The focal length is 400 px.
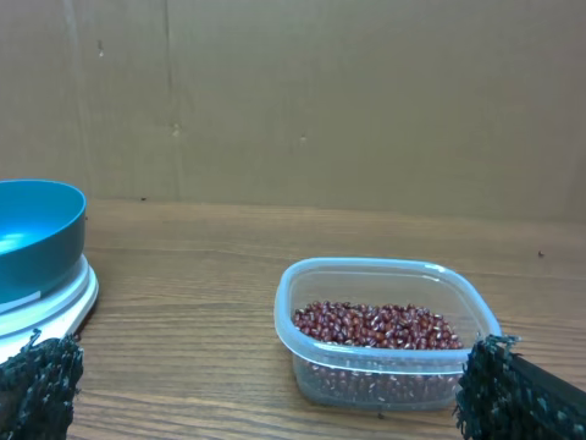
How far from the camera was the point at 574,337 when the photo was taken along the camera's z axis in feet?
1.27

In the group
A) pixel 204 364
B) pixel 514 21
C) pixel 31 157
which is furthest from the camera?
pixel 31 157

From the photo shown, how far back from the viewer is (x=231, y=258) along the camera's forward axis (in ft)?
1.59

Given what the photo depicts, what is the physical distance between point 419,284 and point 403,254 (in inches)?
6.52

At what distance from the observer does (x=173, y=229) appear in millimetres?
547

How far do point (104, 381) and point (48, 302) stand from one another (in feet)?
0.28

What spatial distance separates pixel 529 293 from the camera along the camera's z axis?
1.475ft

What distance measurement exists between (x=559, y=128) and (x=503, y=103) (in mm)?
91

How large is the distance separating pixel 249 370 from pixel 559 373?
0.863 ft

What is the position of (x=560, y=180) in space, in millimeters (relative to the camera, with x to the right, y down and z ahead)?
(396, -59, 600)

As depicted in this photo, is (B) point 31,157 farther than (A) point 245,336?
Yes

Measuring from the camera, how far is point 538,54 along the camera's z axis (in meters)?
0.53

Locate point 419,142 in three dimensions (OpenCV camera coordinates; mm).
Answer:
(182, -112, 581)

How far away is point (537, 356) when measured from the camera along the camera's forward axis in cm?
36.1

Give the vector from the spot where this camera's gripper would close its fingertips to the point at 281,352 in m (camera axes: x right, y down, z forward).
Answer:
(-0.006, 0.082, 0.254)

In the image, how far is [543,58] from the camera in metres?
0.53

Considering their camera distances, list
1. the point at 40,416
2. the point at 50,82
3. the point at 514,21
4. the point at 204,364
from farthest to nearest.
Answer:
the point at 50,82 → the point at 514,21 → the point at 204,364 → the point at 40,416

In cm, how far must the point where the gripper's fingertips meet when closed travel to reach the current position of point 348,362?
17.3

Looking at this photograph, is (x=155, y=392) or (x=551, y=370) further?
(x=551, y=370)

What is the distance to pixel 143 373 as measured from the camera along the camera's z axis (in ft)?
1.05

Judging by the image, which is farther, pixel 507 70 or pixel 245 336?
pixel 507 70

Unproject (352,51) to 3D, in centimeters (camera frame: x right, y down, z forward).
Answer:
(7.8, -22.4, 53.1)

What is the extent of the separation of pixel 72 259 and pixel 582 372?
17.94 inches

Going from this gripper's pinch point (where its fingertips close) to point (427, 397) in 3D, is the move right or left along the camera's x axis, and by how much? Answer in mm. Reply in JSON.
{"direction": "right", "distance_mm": 98}

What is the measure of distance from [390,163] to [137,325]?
412mm

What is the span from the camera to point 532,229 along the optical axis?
0.60 metres

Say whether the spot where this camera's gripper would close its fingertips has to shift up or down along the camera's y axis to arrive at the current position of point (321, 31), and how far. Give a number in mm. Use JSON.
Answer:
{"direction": "up", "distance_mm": 283}
